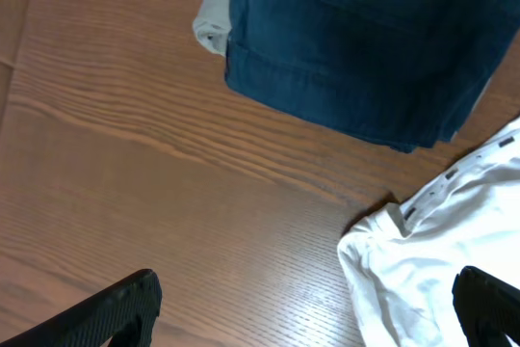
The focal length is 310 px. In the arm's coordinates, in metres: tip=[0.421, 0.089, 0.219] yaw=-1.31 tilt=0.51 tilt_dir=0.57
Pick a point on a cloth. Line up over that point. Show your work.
Cloth: pixel (212, 20)
Where the gripper would land: (344, 213)
Error right in the picture ~ -0.124 m
Error up in the picture ~ 0.184 m
Picture right, in the arm's axes = (cos(yaw), sin(yaw)) = (cos(-1.31), sin(-1.31)) = (0.258, -0.966)
Picture up, in the arm's axes = (-sin(yaw), cos(yaw)) = (0.966, 0.258)
Move = error right * picture right + error up * picture up = -0.124 * (0.258, -0.966) + 0.184 * (0.966, 0.258) = (0.146, 0.167) m
Goal = tip + move = (0.421, 0.089) + (0.146, 0.167) = (0.567, 0.256) m
Length of the move = sqrt(0.146**2 + 0.167**2) = 0.222 m
Lined up already (within 0.02 m)? 0.222 >= 0.02, so no
